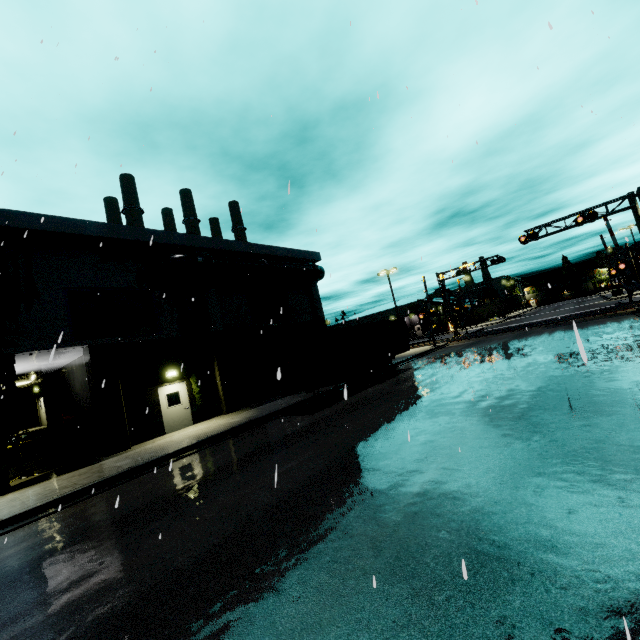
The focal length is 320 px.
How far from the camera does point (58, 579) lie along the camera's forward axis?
532 cm

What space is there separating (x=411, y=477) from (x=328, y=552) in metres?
2.32

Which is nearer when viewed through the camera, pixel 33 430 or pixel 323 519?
pixel 323 519

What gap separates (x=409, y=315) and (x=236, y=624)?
71.5 metres

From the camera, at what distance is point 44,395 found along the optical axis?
20969mm

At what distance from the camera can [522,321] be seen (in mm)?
47156

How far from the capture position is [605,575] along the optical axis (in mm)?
3104

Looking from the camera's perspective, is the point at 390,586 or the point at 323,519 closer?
the point at 390,586

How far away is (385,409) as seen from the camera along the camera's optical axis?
1198 centimetres

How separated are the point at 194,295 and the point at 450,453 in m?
16.7

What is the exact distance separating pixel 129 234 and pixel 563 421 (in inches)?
732

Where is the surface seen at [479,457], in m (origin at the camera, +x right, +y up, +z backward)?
(3.11, -2.68, -6.24)

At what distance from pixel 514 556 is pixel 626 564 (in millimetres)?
980

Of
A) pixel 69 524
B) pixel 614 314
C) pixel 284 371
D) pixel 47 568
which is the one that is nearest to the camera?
pixel 47 568

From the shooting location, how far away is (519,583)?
3.23 metres

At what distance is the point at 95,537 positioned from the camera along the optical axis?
6625 millimetres

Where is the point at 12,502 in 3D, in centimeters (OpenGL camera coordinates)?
(-950, -564, -989)

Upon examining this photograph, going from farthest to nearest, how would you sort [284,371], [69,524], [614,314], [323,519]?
[614,314] → [284,371] → [69,524] → [323,519]

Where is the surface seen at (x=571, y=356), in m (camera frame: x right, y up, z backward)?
(10.89, -1.58, -13.85)

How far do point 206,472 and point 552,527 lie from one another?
839cm

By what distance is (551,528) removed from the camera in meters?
3.90

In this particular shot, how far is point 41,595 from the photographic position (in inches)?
196

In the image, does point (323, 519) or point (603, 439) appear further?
point (603, 439)
